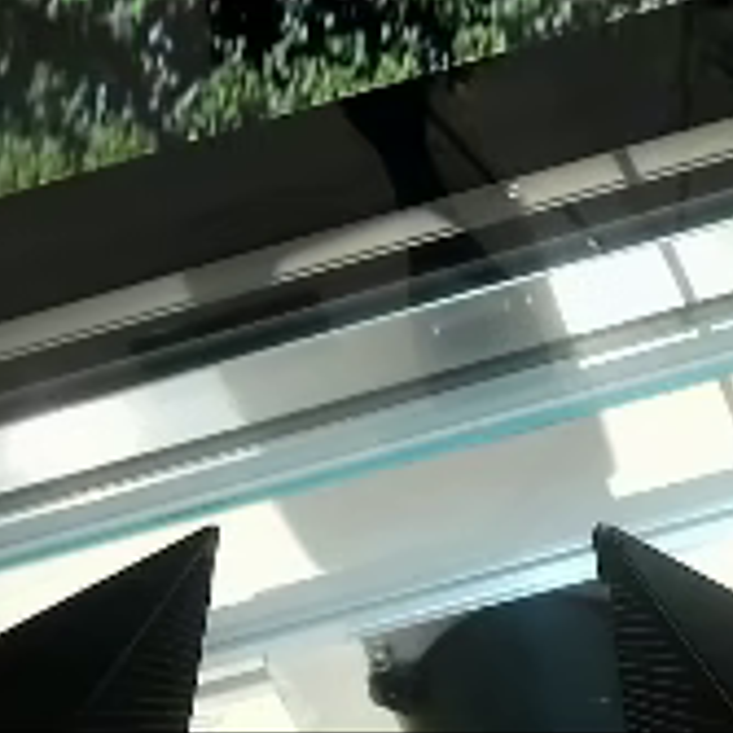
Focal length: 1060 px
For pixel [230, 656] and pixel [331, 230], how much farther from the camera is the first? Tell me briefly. Close to 3.3 inches.
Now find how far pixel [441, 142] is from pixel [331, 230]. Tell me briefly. Just about 1.7 inches.
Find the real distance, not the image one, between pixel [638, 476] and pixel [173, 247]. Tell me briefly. Just about 7.0 inches.
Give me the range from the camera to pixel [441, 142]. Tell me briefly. 12.5 inches, roughly.
